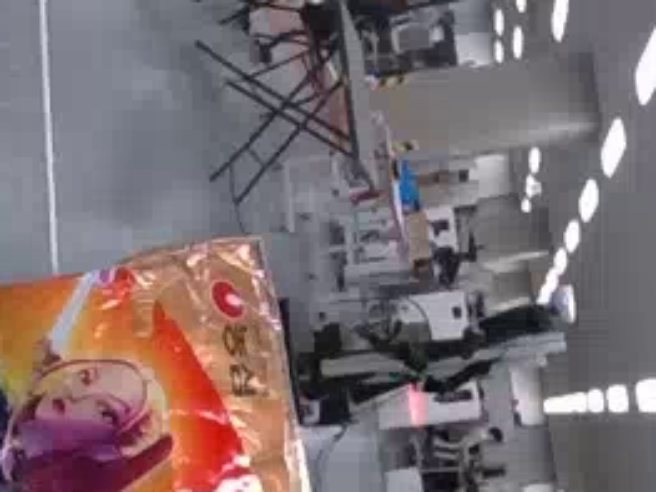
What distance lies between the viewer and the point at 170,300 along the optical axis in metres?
0.33

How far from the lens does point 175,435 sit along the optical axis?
0.31 metres

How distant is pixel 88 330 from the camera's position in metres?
0.31

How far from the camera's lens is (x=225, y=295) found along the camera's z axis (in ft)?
1.12

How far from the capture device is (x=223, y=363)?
0.33 meters

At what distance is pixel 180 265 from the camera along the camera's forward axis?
13.24 inches

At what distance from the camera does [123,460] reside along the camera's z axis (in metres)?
0.31
